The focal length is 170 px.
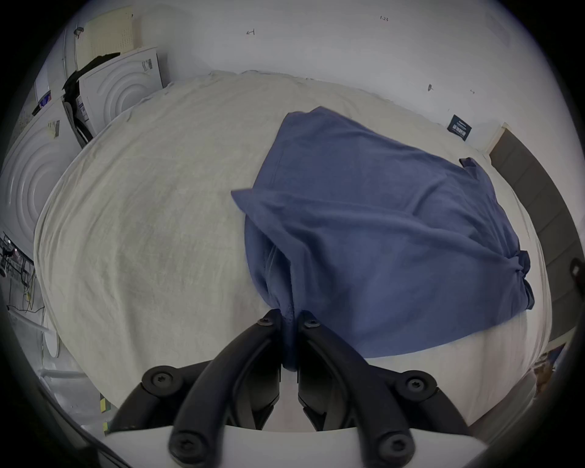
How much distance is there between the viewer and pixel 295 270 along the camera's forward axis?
143 mm

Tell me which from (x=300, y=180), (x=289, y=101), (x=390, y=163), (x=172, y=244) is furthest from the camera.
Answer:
(x=289, y=101)

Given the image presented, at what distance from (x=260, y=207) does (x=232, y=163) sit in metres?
0.08

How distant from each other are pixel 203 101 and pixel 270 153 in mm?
326

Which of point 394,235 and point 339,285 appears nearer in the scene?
point 339,285

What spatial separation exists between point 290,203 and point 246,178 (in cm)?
5.7

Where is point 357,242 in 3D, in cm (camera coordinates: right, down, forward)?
(6.4, 0.7, 16.5)

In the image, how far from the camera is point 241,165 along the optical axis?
0.634 feet

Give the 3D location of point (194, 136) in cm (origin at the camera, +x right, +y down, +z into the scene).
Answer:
(-16.0, -16.1, 22.5)

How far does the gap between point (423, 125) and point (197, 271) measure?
78.9 centimetres

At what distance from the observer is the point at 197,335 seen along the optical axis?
0.344 ft

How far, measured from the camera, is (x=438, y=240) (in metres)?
0.16

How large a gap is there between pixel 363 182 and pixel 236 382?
237 millimetres

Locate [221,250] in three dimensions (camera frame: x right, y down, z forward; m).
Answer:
(-0.061, 0.014, 0.141)

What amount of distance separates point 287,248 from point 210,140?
0.684 ft

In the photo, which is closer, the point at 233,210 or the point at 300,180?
the point at 233,210

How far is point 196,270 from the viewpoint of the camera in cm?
13.0

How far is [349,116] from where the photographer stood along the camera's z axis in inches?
11.69

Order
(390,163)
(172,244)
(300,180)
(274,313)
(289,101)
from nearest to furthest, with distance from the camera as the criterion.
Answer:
(274,313), (172,244), (300,180), (390,163), (289,101)

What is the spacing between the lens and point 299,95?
1.167 ft

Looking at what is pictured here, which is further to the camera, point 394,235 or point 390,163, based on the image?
point 390,163

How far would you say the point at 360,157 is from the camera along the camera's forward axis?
237 mm

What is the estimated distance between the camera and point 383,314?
0.13m
